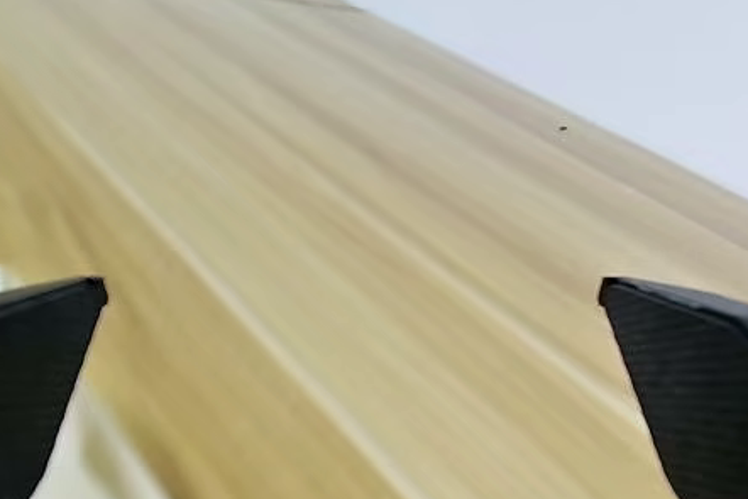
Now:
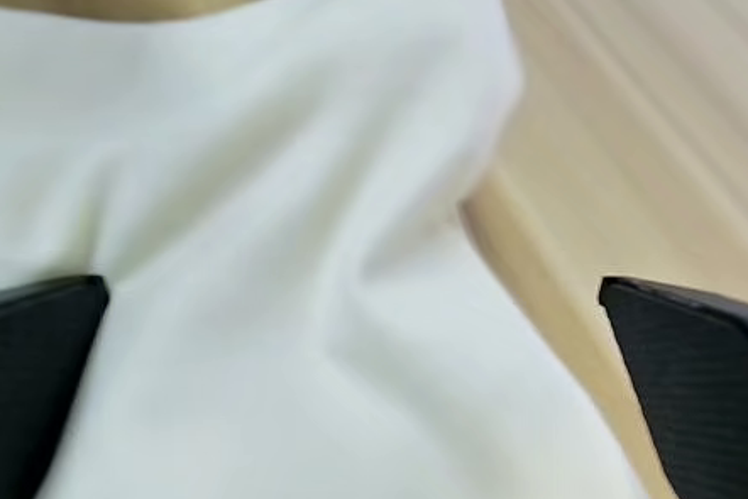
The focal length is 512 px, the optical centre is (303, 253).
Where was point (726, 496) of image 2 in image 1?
on the gripper
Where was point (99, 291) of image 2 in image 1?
on the gripper
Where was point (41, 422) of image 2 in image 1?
on the gripper
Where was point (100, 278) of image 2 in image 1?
on the gripper
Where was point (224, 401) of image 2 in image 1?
out of view
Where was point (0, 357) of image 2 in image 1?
on the gripper
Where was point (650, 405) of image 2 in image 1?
on the gripper
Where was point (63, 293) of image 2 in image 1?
on the gripper
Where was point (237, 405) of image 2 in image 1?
out of view
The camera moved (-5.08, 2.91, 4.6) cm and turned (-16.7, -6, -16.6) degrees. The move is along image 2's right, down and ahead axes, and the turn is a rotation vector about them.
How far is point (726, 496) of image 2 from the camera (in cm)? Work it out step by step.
Match in image 1: it moves with the camera, so can't triangulate
Depth by eye ≈ 6.8 cm
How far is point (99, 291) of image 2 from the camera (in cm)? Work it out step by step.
Match in image 1: it moves with the camera, so can't triangulate
Depth by eye ≈ 9.0 cm
